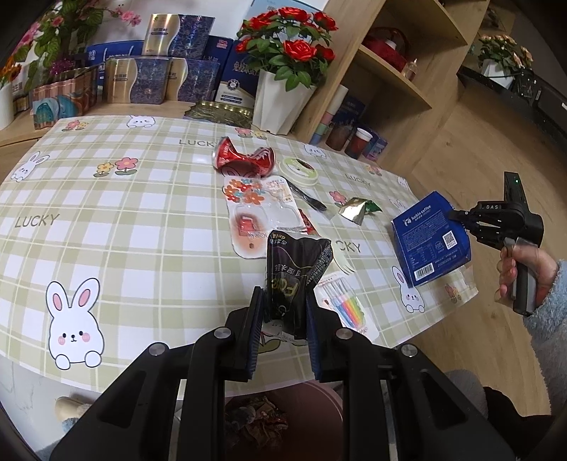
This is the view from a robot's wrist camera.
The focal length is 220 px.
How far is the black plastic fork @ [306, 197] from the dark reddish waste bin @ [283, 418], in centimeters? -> roughly 53.7 centimeters
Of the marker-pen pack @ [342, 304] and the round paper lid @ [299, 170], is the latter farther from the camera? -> yes
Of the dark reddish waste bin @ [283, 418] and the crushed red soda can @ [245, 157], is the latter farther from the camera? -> no
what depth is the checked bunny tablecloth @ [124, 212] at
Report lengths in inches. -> roughly 8.8 inches
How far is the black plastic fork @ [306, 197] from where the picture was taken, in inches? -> roughly 15.1 inches
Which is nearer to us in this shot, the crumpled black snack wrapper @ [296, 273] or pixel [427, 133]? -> the crumpled black snack wrapper @ [296, 273]
